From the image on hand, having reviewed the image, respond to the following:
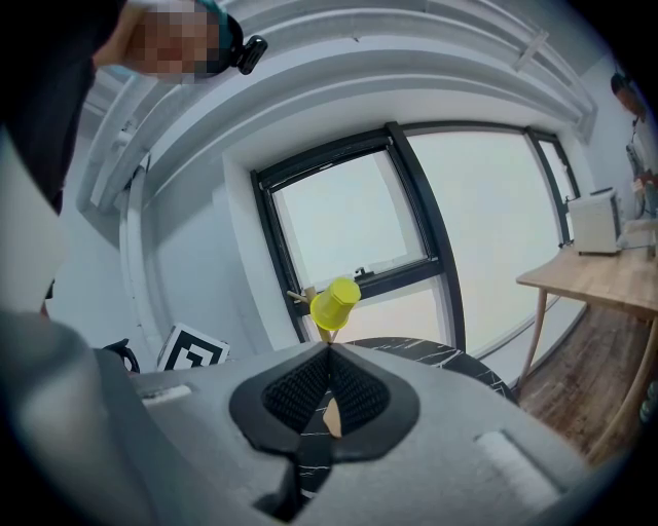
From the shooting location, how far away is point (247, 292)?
59.2cm

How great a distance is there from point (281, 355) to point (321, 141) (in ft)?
3.517

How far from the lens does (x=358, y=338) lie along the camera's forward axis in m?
0.905

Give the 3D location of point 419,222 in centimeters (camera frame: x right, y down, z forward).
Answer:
(49.2, -22.8, 77.8)

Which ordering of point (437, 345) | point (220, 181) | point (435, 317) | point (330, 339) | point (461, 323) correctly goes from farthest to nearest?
1. point (435, 317)
2. point (461, 323)
3. point (220, 181)
4. point (437, 345)
5. point (330, 339)

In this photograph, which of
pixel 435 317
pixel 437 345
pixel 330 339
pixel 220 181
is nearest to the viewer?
pixel 330 339

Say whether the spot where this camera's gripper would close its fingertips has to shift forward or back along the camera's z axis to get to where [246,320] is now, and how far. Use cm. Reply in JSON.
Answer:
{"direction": "forward", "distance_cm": 49.6}

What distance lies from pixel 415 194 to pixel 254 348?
3.736 feet

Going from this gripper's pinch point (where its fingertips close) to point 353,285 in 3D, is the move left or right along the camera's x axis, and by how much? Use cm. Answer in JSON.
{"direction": "right", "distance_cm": 4.0}

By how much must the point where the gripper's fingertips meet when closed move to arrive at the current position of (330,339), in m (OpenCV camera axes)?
(0.005, 0.096, 0.178)

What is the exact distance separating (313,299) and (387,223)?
755mm

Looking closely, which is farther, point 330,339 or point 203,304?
point 203,304

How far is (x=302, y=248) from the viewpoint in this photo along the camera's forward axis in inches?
37.07

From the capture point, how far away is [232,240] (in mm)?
593

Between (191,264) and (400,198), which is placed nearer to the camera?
(191,264)

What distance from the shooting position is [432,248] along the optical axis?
76.8 centimetres

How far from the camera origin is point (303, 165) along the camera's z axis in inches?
32.53

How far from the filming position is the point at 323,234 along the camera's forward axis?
918mm

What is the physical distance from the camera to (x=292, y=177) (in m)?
0.848

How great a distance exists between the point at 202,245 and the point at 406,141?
4.092 feet

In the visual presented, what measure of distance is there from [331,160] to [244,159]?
0.506 metres

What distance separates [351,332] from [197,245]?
983 millimetres

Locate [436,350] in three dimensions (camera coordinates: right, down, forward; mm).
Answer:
(335, 280, 400)

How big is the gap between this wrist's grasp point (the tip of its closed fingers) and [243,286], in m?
0.608

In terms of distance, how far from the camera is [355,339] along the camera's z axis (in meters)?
0.908

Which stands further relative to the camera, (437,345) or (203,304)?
(203,304)

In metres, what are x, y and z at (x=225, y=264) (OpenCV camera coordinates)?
(-0.463, 0.005, 0.603)
